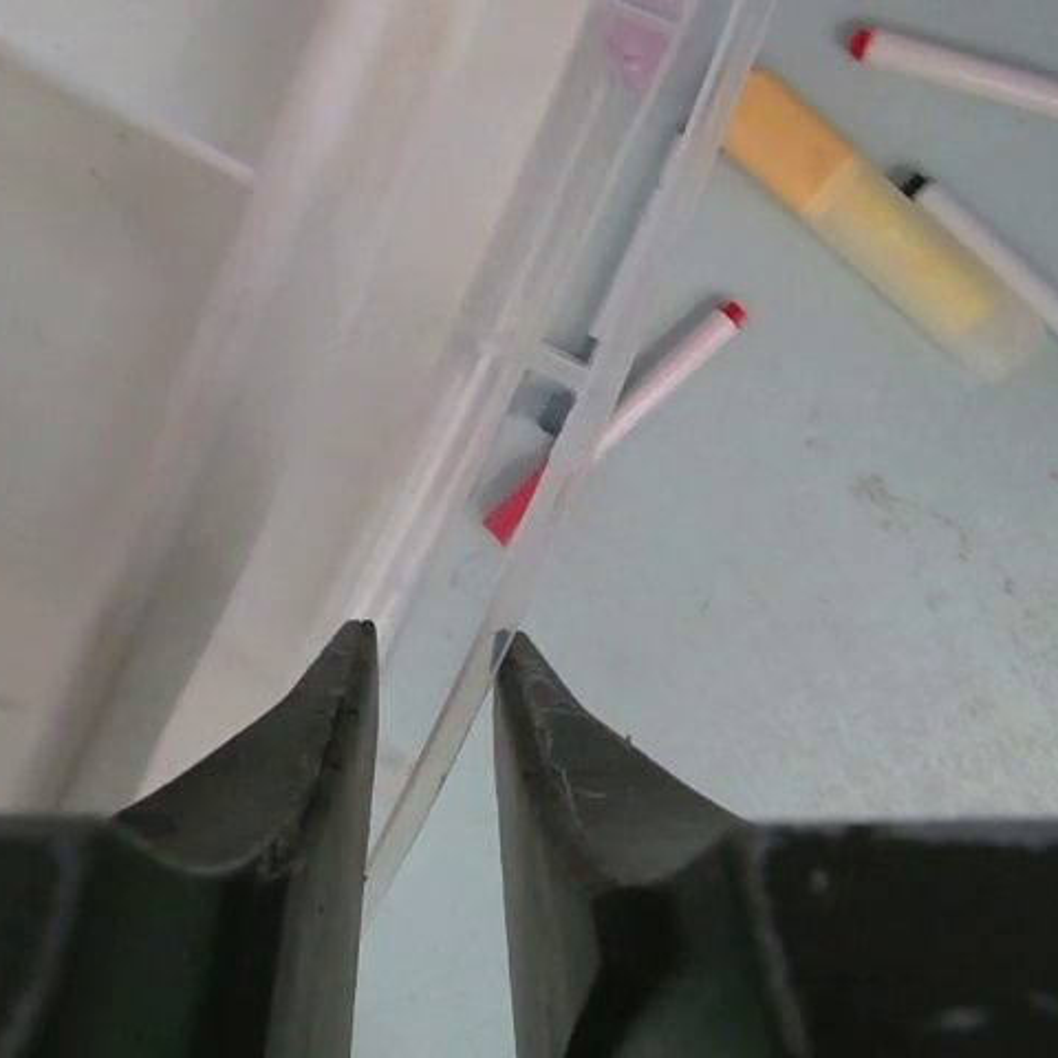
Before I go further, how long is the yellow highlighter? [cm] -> 11.4cm
